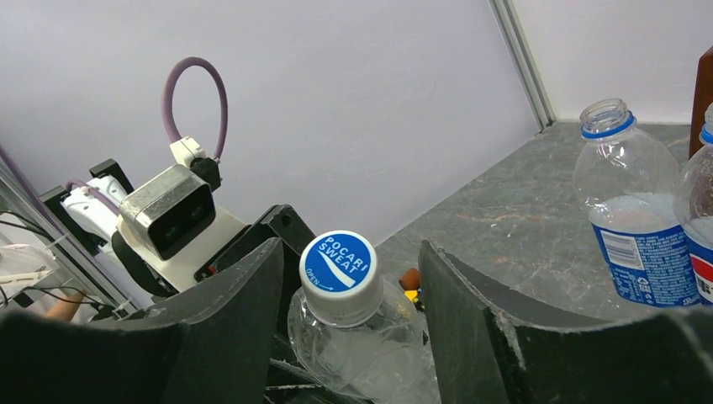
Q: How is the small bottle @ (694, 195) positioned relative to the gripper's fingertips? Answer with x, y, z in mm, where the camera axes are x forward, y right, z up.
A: (70, 208, 21)
